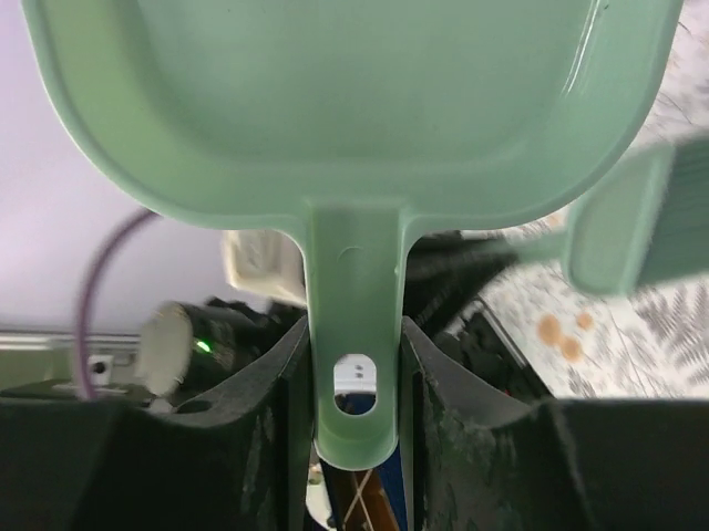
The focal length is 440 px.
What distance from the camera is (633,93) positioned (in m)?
0.099

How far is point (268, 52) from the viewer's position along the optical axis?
0.387 feet

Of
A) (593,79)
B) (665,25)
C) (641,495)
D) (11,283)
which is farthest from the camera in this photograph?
(11,283)

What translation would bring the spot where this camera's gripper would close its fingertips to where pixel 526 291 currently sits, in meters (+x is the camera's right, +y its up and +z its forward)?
(0.231, -0.010, 0.442)

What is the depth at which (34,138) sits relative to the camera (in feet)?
1.883

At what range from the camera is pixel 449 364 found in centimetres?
9.8

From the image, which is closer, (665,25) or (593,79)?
(665,25)

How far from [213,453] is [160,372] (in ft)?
0.777

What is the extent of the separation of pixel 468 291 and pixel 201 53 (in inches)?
8.28

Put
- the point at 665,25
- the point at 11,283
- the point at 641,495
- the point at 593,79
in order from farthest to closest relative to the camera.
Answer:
1. the point at 11,283
2. the point at 593,79
3. the point at 665,25
4. the point at 641,495

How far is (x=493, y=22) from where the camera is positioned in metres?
0.116

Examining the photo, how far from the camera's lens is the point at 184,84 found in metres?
0.120

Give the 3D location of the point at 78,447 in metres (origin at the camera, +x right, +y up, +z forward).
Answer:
(-0.022, -0.014, 0.033)

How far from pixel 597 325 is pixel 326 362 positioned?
45.2 cm

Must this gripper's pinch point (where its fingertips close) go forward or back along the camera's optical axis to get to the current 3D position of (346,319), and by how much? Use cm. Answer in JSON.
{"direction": "back", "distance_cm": 2.7}

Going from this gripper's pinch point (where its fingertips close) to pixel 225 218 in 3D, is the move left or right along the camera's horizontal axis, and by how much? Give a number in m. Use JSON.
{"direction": "left", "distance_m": 0.032}

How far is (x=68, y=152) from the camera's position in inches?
23.41

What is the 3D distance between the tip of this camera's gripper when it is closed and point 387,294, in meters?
0.034

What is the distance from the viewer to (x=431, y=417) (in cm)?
8.4

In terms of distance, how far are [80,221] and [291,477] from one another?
71.0cm

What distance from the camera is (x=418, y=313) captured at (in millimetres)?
277

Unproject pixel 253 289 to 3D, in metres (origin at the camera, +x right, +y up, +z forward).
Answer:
(-0.057, -0.010, 0.233)

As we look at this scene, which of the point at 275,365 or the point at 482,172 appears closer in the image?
the point at 275,365

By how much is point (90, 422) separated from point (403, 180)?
101 mm

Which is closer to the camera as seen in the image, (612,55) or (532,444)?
(532,444)

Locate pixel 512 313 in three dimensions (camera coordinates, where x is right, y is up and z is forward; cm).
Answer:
(21.7, -6.2, 61.3)

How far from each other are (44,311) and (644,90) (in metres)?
0.915
